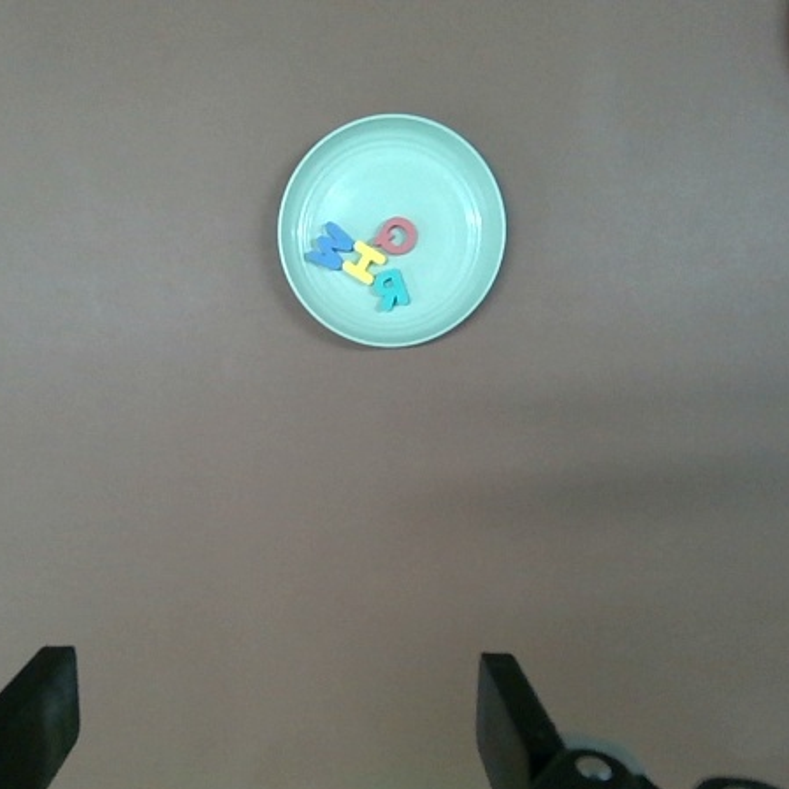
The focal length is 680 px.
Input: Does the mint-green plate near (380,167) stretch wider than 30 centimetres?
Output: no
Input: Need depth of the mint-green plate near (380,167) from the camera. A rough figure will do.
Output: 61 centimetres
